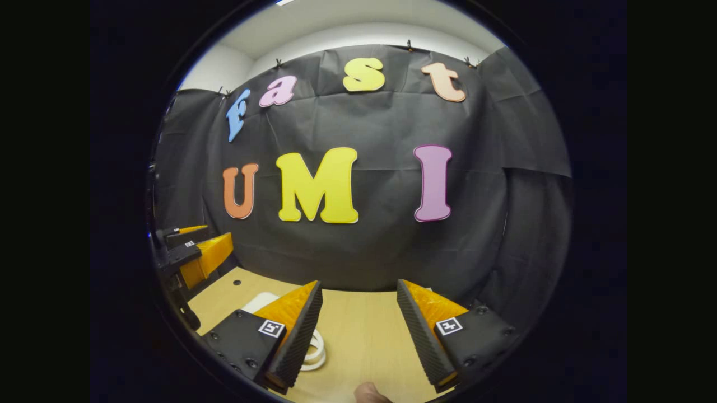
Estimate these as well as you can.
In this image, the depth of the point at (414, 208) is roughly 651 mm.
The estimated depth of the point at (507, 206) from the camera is 643 mm.
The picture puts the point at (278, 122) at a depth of 678 mm.
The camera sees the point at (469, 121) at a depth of 556 mm.
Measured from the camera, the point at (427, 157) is 606 mm away.
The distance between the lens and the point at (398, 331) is 509 mm.
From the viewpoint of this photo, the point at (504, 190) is 621 mm away.
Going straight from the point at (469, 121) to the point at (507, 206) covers 474 mm.
